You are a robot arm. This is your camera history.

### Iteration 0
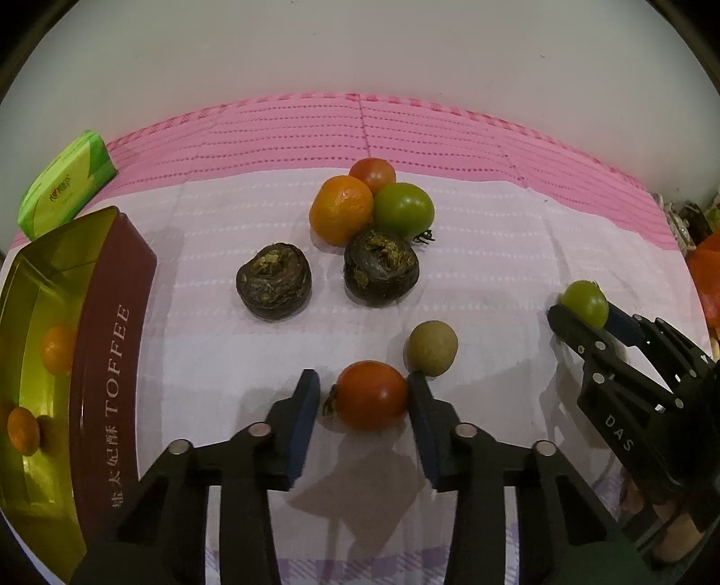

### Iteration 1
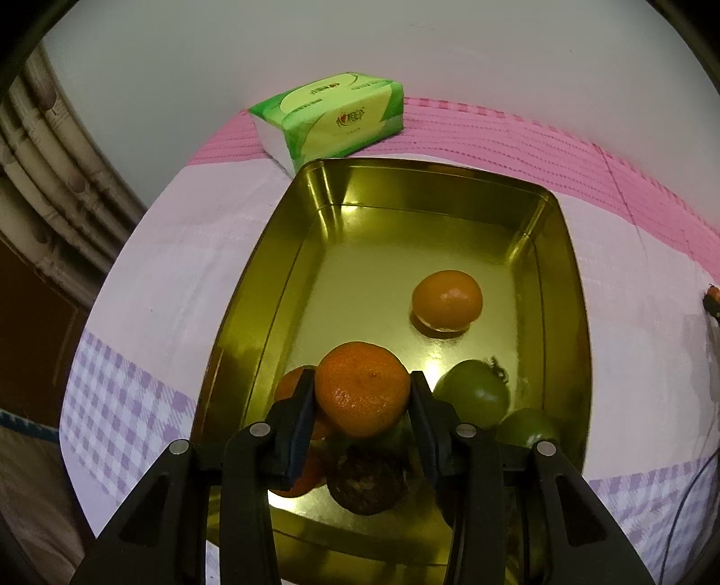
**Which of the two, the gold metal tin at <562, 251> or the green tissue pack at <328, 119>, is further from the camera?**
green tissue pack

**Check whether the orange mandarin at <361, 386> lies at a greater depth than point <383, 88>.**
No.

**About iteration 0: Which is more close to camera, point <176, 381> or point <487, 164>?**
point <176, 381>

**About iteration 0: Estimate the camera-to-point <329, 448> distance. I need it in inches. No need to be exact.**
4

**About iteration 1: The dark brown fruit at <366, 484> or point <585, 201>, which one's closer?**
dark brown fruit at <366, 484>

